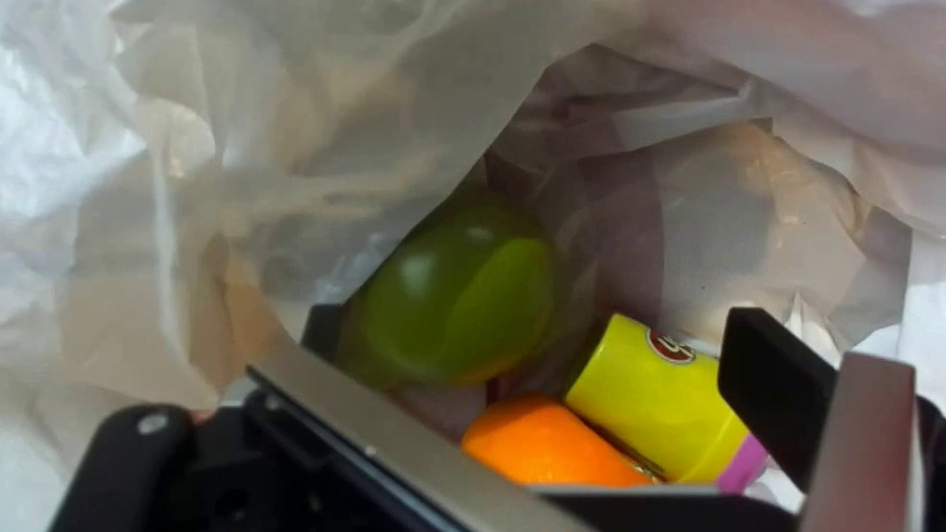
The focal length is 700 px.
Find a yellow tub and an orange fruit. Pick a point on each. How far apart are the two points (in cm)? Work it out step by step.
Yellow tub: at (640, 397), depth: about 22.7 cm
Orange fruit: at (543, 445), depth: about 22.5 cm
Offset in the image plane: about 3.5 cm
Depth offset = 22.7 - 22.5 = 0.2 cm
Total distance = sqrt(offset in the image plane^2 + depth offset^2) = sqrt(3.5^2 + 0.2^2) = 3.5 cm
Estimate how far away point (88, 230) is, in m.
0.193
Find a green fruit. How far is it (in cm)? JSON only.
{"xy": [457, 306], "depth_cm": 20.1}
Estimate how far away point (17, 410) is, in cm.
23.6
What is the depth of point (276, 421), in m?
0.106
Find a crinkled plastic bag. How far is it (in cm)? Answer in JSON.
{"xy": [381, 76], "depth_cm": 16.3}
